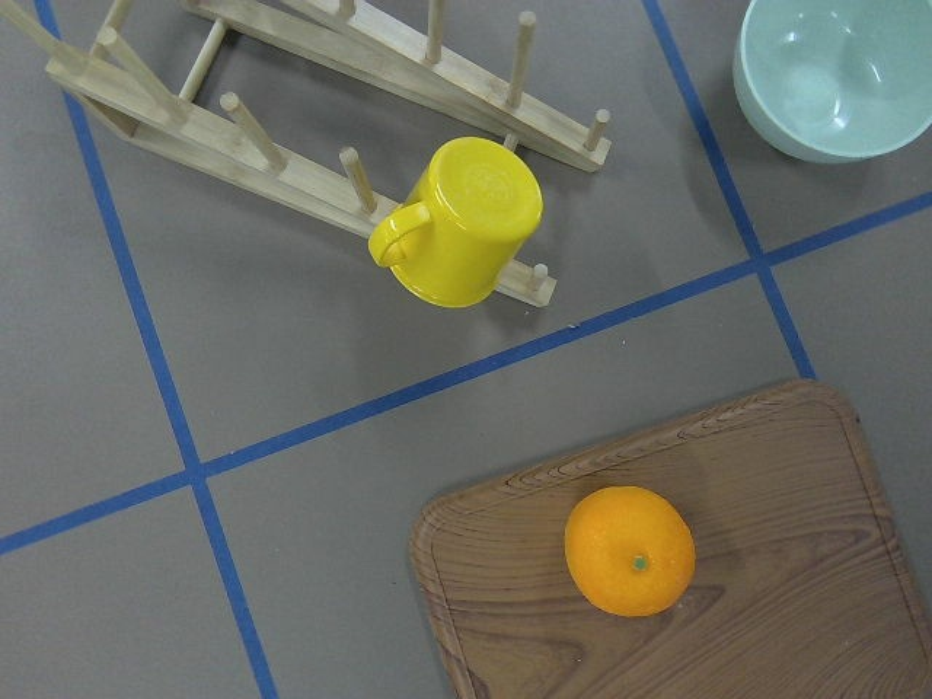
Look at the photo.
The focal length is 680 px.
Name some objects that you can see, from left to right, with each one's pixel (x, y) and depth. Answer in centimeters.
1. yellow mug: [475, 203], 34.5 cm
2. orange fruit: [629, 551], 37.6 cm
3. brown wooden tray: [803, 587], 42.6 cm
4. light green bowl: [820, 80], 45.5 cm

